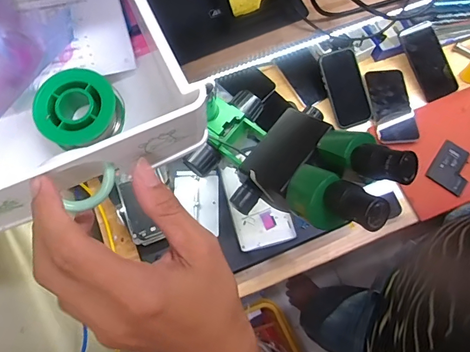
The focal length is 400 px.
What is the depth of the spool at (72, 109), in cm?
28.0
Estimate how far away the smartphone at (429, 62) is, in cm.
81.0
